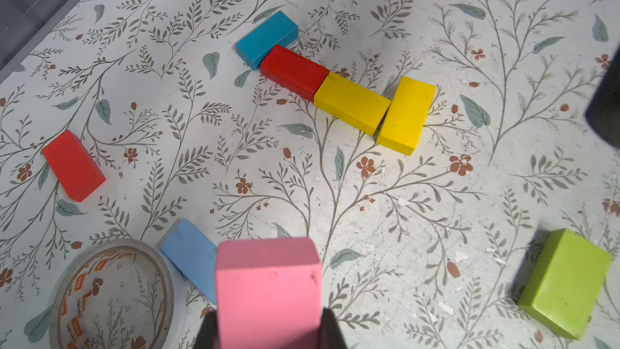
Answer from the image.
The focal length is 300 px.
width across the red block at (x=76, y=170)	3 centimetres
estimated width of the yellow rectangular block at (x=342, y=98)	3 centimetres
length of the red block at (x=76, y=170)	6 centimetres
